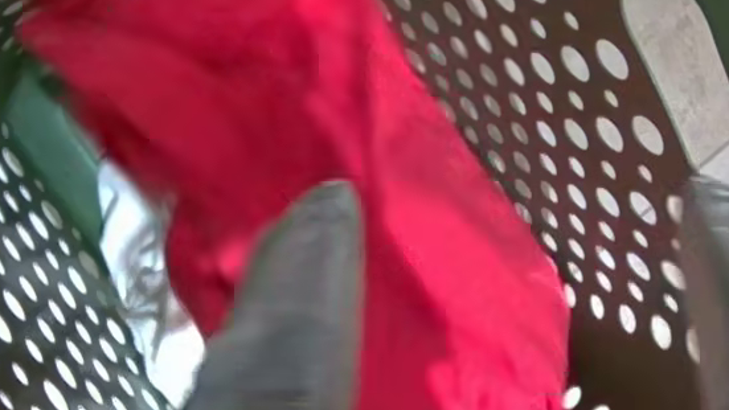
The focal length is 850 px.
how far away is point 105,244 from the camera in this shot
In cm, please. No need to be exact.
53cm

how far away is point 556,91 from the camera in this shot
In cm, please. No need to be exact.
40cm

how far away is point 91,204 from the camera in this shot
In cm, please. No need to be exact.
53cm

how far away is point 479,402 from the camera in this shot
In cm, please. No need to be exact.
42cm

how far away is point 614,95 from the camera in this shot
In cm, please. No need to be exact.
36cm

how far away is point 91,385 from the camera in this shot
In cm, please. No need to be exact.
41cm

